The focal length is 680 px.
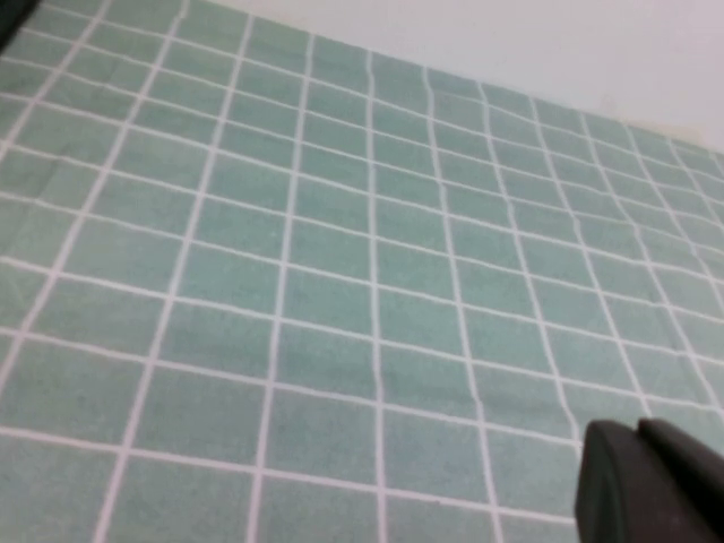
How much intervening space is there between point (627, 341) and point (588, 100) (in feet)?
0.797

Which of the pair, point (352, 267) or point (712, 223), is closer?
point (352, 267)

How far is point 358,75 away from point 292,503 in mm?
307

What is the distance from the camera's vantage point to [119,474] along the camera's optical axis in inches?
8.54

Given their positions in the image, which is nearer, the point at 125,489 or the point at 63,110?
the point at 125,489

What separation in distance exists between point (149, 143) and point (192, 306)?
0.105 meters

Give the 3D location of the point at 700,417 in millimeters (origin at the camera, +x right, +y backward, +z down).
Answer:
(164, -325, 65)

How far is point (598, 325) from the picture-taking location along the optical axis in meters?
0.349

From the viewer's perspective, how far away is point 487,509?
0.252 meters

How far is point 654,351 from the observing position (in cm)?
34.8

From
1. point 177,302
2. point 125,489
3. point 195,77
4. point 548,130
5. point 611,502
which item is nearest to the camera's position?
point 611,502

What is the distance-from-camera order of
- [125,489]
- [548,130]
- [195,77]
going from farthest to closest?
[548,130] → [195,77] → [125,489]

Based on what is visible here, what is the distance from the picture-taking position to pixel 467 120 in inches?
18.00

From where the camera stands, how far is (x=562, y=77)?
1.660 feet

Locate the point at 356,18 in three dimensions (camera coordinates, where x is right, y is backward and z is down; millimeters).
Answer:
(2, -467, -178)

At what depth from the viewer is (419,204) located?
0.373 m

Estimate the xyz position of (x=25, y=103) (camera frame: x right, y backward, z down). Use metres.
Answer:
(-0.155, -0.327, -0.084)

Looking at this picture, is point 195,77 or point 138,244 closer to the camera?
point 138,244

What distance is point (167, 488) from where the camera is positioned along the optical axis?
0.718ft

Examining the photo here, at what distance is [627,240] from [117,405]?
0.312m

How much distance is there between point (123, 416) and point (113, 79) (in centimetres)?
20.6

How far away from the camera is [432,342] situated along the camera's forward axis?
0.993 feet

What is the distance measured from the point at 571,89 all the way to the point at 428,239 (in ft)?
0.772
